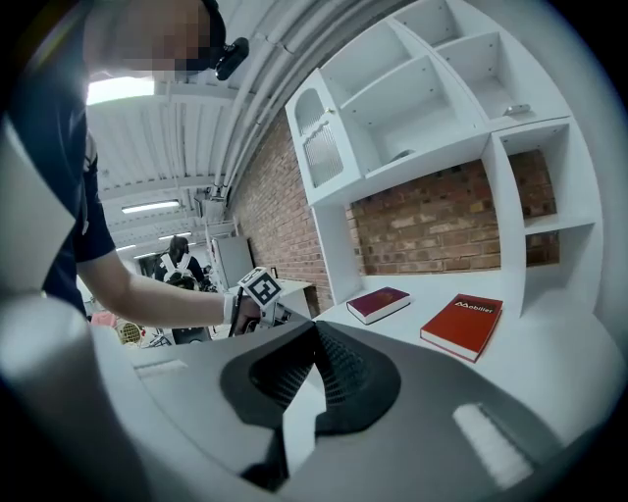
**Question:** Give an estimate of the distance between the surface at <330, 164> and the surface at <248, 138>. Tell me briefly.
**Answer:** Just about 156 cm.

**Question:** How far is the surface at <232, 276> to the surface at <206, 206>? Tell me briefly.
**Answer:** Best guess: 213 cm.

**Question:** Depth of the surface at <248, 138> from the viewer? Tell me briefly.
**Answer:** Close to 142 cm.

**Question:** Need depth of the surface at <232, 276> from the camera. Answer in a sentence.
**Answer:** The camera is 214 cm from the surface at <232, 276>.

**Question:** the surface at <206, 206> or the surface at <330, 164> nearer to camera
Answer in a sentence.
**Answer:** The surface at <330, 164> is nearer the lens.

